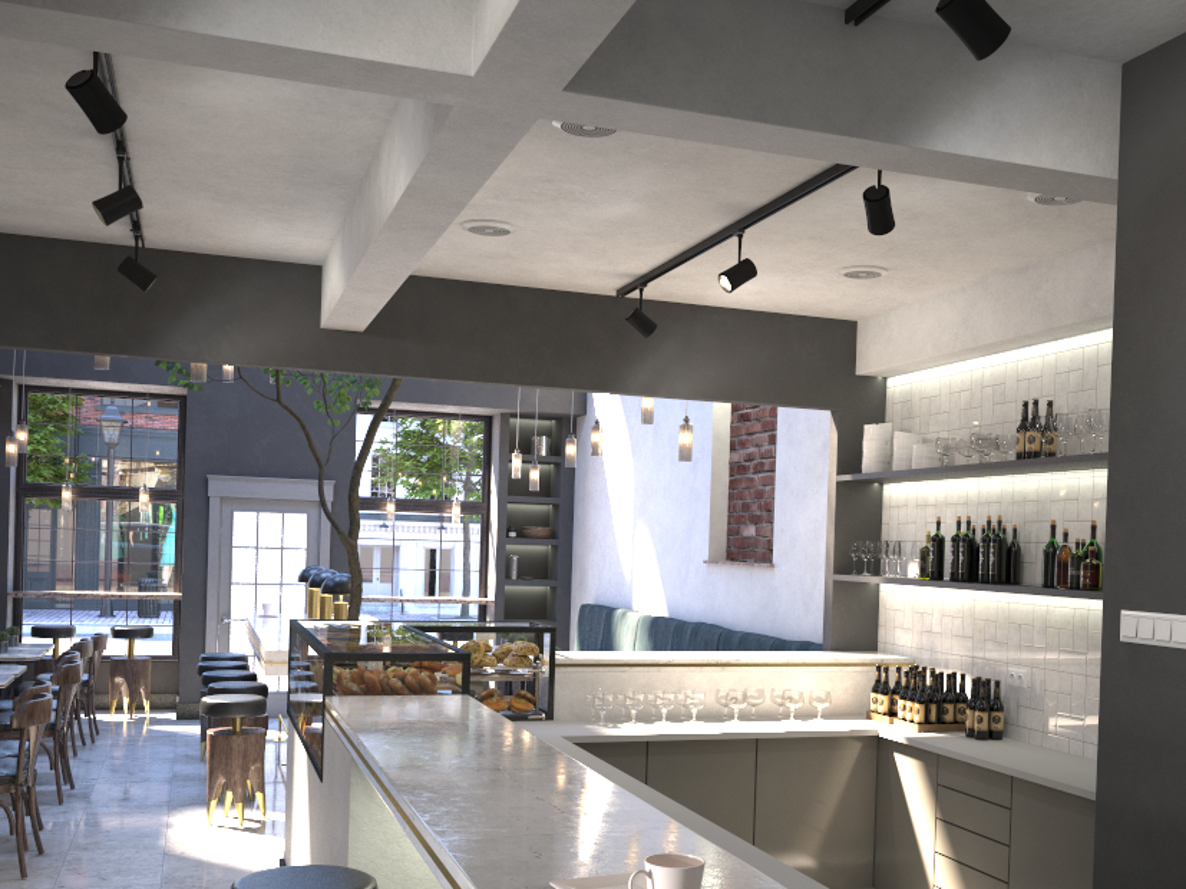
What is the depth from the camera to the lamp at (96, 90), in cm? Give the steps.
Opposite edges: (82, 70), (111, 133)
True size parallel to the image plane ~ 17.7 cm
Size in pixels = sqrt((111 - 82)**2 + (133 - 70)**2) = 69 px
Focal length ~ 1270 px
Depth = focal length * true size / size in pixels = 1270 * 17.7 / 69 = 325.8 cm
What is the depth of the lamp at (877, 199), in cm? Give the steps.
Opposite edges: (876, 173), (887, 234)
True size parallel to the image plane ~ 19.6 cm
Size in pixels = sqrt((887 - 876)**2 + (234 - 173)**2) = 62 px
Depth = focal length * true size / size in pixels = 1270 * 19.6 / 62 = 401.5 cm
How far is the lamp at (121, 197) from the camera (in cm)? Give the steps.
Opposite edges: (119, 156), (139, 210)
True size parallel to the image plane ~ 19.3 cm
Size in pixels = sqrt((139 - 119)**2 + (210 - 156)**2) = 58 px
Depth = focal length * true size / size in pixels = 1270 * 19.3 / 58 = 422.6 cm
